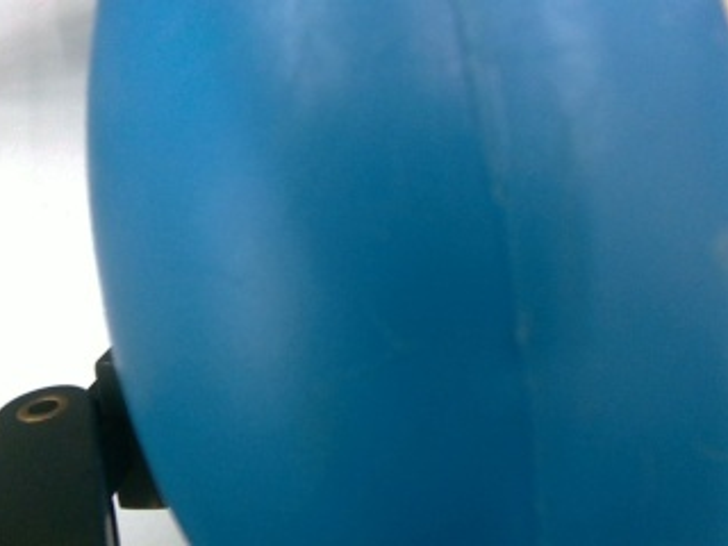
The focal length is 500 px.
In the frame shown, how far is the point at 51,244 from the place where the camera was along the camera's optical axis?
0.786ft

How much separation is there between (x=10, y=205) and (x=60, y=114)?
7.6cm

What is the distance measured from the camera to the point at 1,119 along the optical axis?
11.88 inches

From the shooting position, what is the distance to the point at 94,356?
20.3cm

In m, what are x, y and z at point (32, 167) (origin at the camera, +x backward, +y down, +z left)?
(-0.274, -0.060, 0.189)

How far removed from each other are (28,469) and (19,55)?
0.39 meters

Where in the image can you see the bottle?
(435, 274)

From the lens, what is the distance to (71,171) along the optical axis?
268mm

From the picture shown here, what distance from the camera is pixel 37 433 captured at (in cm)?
7.2

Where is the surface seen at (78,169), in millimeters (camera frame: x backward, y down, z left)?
(-269, -58, 159)

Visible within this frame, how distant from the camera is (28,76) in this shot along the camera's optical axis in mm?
328

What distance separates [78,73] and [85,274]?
0.584 feet

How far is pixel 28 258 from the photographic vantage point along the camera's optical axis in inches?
9.26

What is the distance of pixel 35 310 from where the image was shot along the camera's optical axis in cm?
21.7
